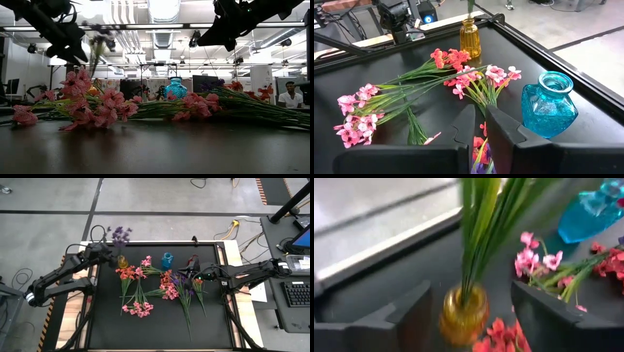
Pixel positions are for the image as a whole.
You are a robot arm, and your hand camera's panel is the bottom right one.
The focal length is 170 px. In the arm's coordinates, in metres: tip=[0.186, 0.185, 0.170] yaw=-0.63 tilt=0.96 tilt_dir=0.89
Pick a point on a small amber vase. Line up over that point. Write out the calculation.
Small amber vase: at (463, 315)
Going straight down, the gripper lands at: (460, 324)
Gap right in the image ≈ 0.003 m
Gap up in the image ≈ 0.007 m
Image right, in the arm's axes = (cos(yaw), sin(yaw)) = (cos(-0.63), sin(-0.63)) = (0.808, -0.589)
Image up, in the arm's axes = (-sin(yaw), cos(yaw)) = (0.589, 0.808)
Move = gap right · image right + gap up · image up = 0.003 · (0.808, -0.589) + 0.007 · (0.589, 0.808) = (0.007, 0.004) m
Goal = tip + move = (0.186, 0.185) + (0.007, 0.004) = (0.193, 0.189) m
Length of the move = √(0.007² + 0.004²) = 0.008 m
Lined up before the move (within 0.02 m)? 0.008 < 0.02, so yes
